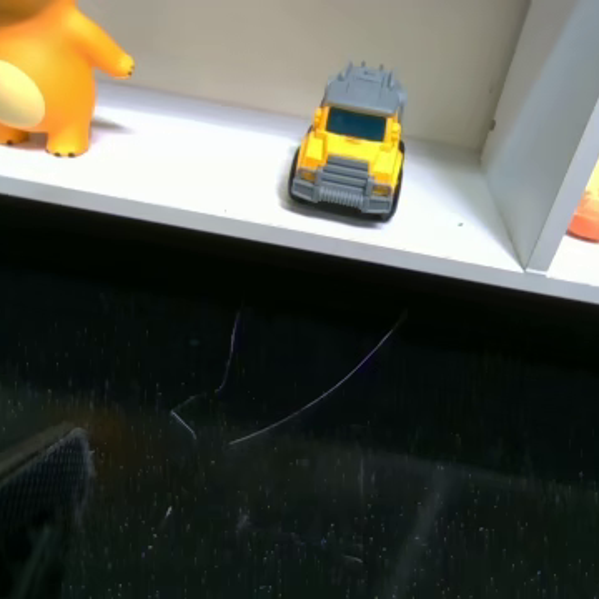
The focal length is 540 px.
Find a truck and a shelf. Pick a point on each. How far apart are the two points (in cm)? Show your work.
Truck: at (353, 142), depth ≈ 28.6 cm
Shelf: at (463, 250), depth ≈ 30.3 cm
Offset in the image plane ≈ 8.4 cm
Depth offset = 30.3 − 28.6 = 1.7 cm
Total distance = √(offset in the image plane² + depth offset²) = √(8.4² + 1.7²) = 8.6 cm
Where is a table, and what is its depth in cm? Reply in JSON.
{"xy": [293, 415], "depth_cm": 31.5}
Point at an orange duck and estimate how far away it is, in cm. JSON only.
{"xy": [37, 67], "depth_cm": 29.1}
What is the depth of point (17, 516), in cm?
7.6
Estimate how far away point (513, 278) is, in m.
0.295
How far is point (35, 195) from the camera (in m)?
0.295
